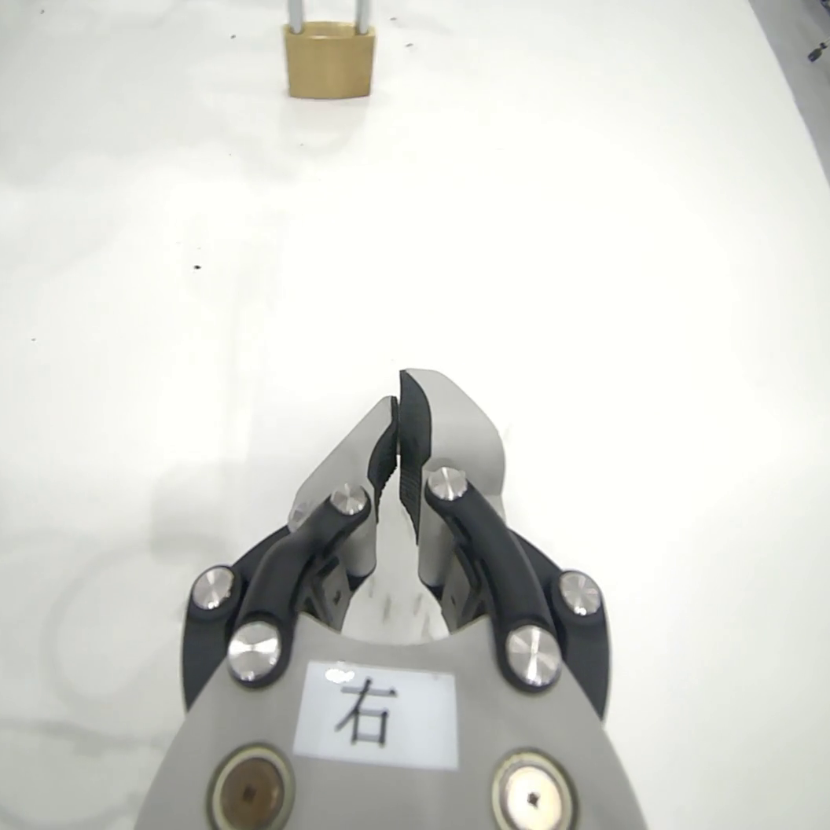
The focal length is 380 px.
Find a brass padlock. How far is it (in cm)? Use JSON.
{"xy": [330, 64], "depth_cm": 18.9}
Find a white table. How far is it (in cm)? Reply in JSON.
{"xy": [582, 236], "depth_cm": 20.8}
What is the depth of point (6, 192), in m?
0.171
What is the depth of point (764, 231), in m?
0.233
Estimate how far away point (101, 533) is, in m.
0.142
